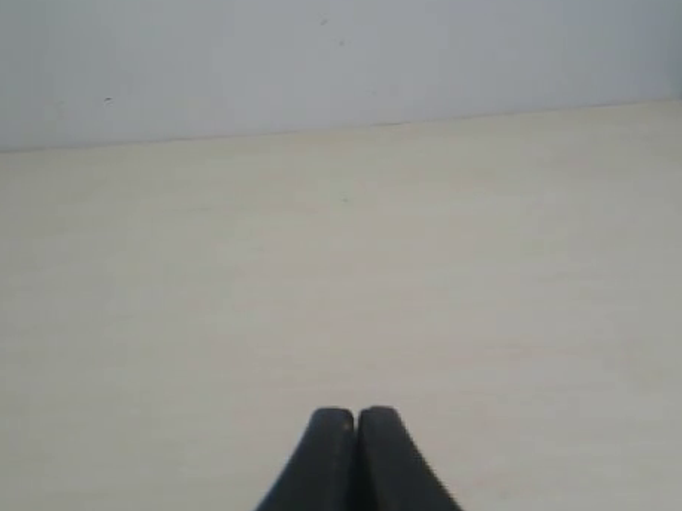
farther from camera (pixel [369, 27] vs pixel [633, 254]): Pixel [369, 27].
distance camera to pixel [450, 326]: 0.436 m.
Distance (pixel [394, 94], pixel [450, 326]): 0.303 m.
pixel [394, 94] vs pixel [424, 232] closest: Pixel [424, 232].
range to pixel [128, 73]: 0.635 m.
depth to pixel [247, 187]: 0.590 m.
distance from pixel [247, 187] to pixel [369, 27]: 0.177 m.
